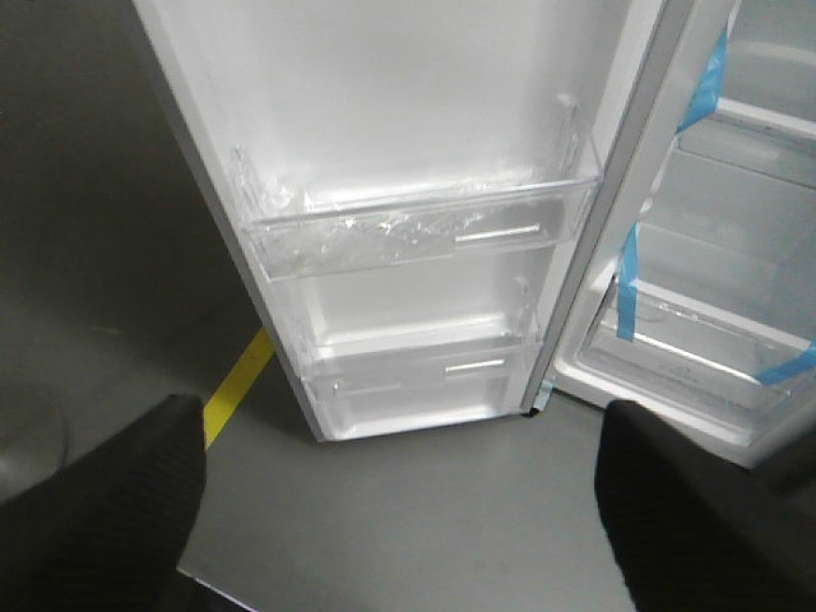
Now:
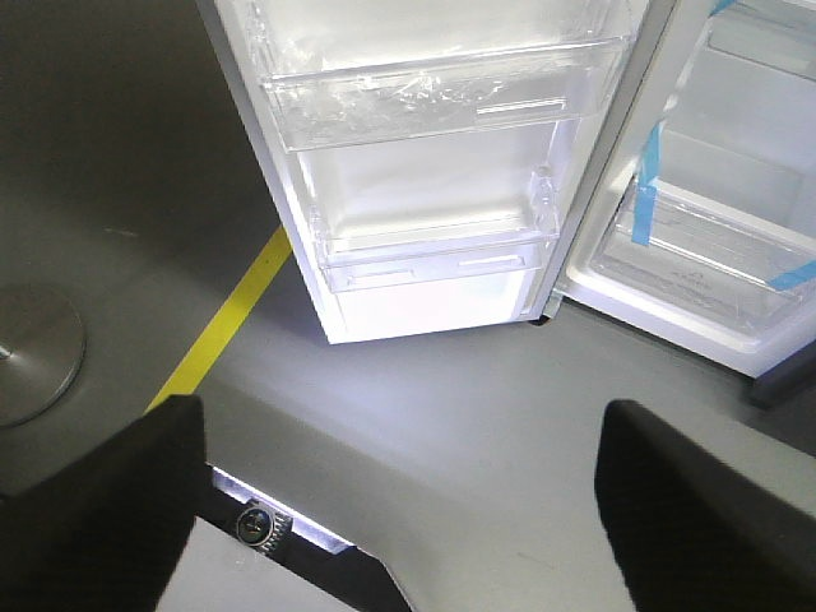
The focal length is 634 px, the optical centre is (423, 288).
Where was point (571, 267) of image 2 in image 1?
[559, 359]
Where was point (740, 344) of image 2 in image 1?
[732, 436]
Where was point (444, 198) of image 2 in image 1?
[428, 305]
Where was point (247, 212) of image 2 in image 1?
[236, 305]
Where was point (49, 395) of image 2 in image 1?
hidden
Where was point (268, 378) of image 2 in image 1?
[254, 478]
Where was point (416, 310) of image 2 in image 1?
[404, 409]
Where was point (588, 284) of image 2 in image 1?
[577, 376]
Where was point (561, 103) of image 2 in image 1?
[536, 230]
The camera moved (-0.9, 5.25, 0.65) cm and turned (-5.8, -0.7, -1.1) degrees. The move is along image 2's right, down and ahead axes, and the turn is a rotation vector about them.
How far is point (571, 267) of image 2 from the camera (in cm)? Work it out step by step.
Same point in image 1: (559, 359)
Lens distortion: small
Corrected for the turn = (559, 359) rotated by (5.8, 0.7, 1.1) degrees = (565, 297)
Parallax in y = 297 − 267 = 30 px
Pixels from centre = 297 − 288 = 9 px
Depth = (focal length × move down − pixels from centre × move ahead) ÷ parallax = (634 × 5.25 − 9 × 0.65) ÷ 30 = (3328.5 − 5.85) ÷ 30 = 3322.65 ÷ 30 = 110.8 cm
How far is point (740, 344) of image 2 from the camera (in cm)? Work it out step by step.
Same point in image 1: (732, 436)
Lens distortion: too large to triangulate
Depth ≈ 107.2 cm
